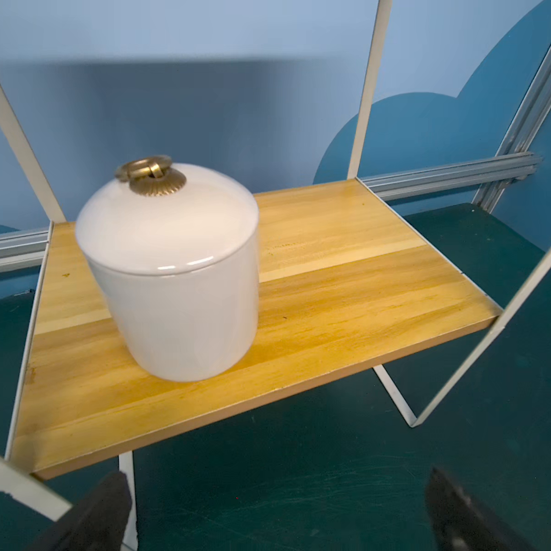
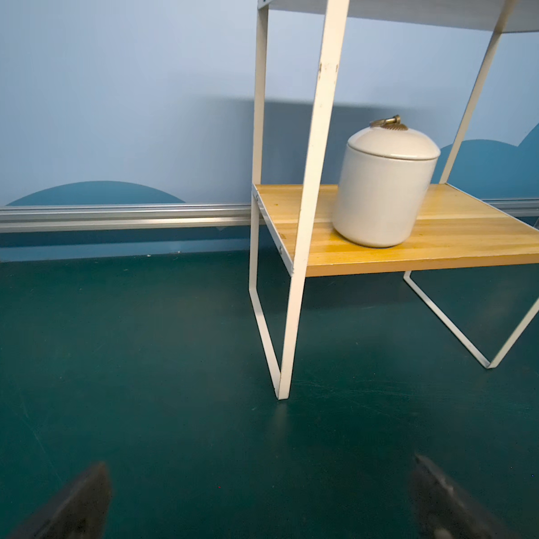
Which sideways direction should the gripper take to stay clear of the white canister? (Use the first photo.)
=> Right
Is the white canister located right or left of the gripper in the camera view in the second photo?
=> Right
